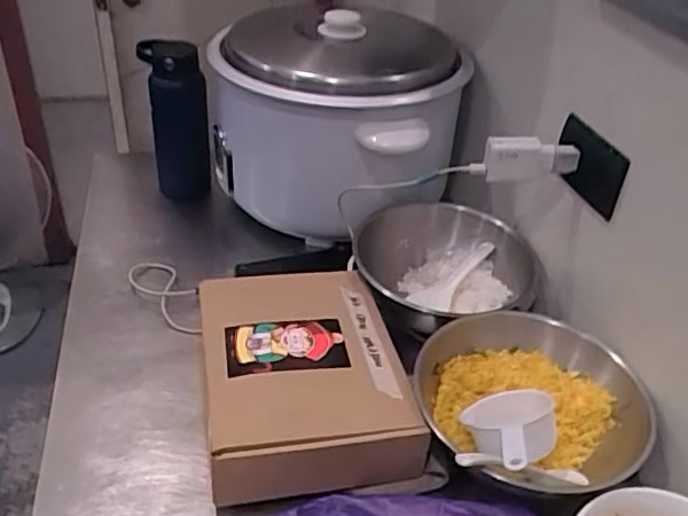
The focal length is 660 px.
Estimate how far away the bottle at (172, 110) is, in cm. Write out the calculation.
Opposite edges: (166, 39), (193, 200)
Real size ≈ 25.2 cm
Apparent size = sqrt((193 - 166)^2 + (200 - 39)^2) = 163 px
Distance = focal length * real size / apparent size = 660 * 25.2 / 163 = 102.0 cm
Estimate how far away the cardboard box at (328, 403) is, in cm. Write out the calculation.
Opposite edges: (315, 273), (315, 493)
Real size ≈ 23.8 cm
Apparent size = 493 - 273 = 220 px
Distance = focal length * real size / apparent size = 660 * 23.8 / 220 = 71.4 cm
